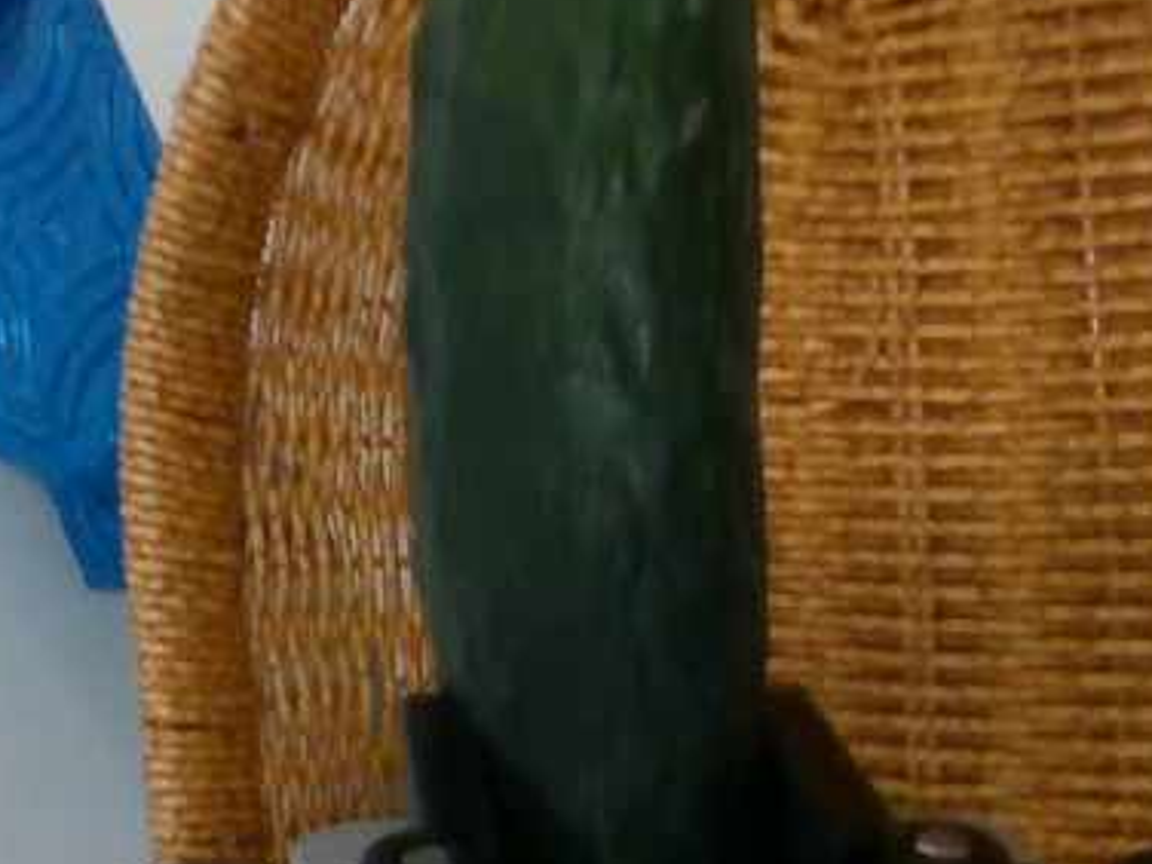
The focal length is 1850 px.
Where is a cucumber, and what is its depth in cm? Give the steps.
Location: (586, 81)
Opposite edges: (413, 475), (762, 461)
Size in the image = √((762 − 413)² + (475 − 461)²) = 349 px
True size ≈ 3.1 cm
Distance from the camera = focal length × true size / size in the image = 1850 × 3.1 / 349 = 16.4 cm
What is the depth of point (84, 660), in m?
0.87
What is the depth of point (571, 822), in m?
0.17
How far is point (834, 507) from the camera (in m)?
0.30
